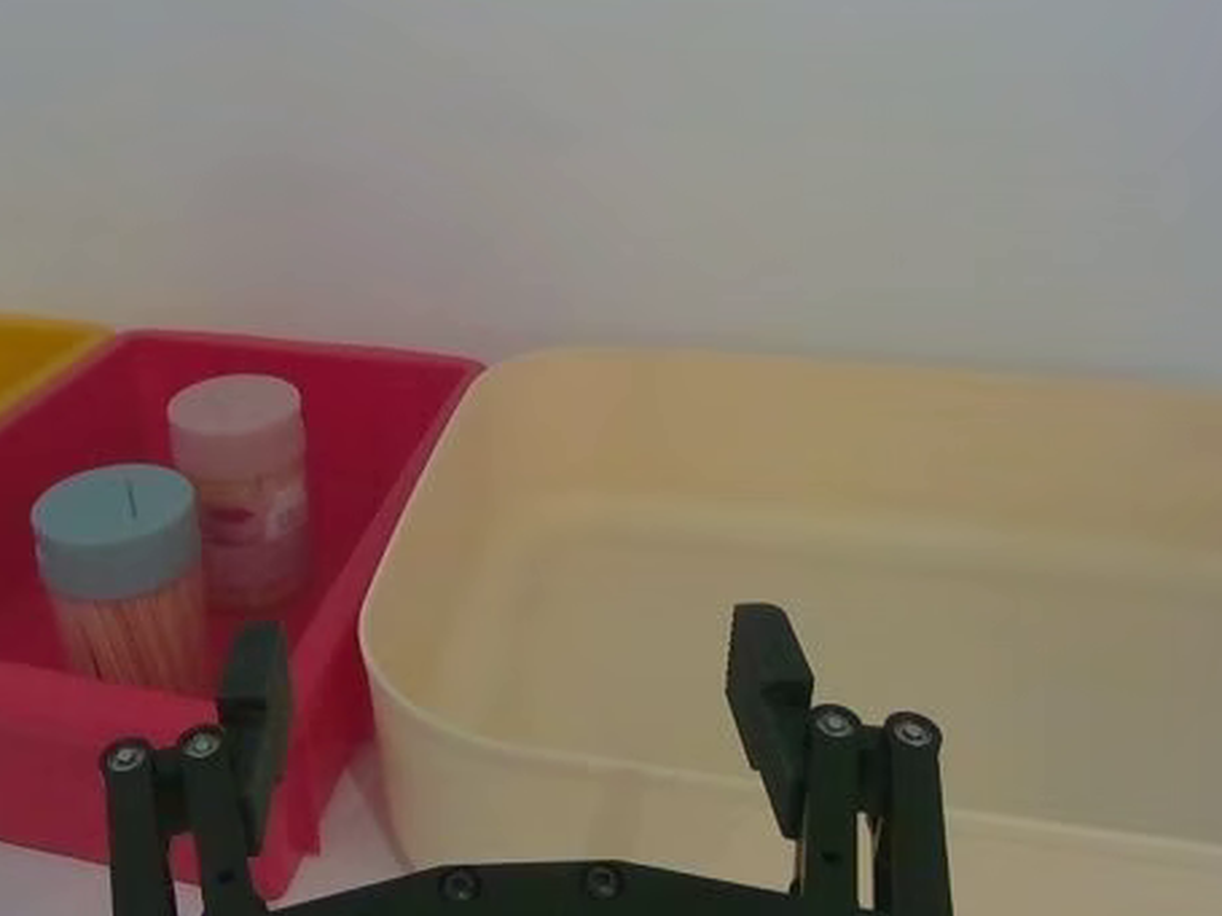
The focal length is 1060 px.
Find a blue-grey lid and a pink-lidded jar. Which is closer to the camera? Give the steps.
Blue-grey lid: at (116, 527), depth ≈ 31.9 cm
Pink-lidded jar: at (235, 425), depth ≈ 38.4 cm
Depths: 31.9 < 38.4
Answer: blue-grey lid
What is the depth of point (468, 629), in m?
0.41
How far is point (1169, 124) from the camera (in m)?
0.45
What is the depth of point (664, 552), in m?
0.47
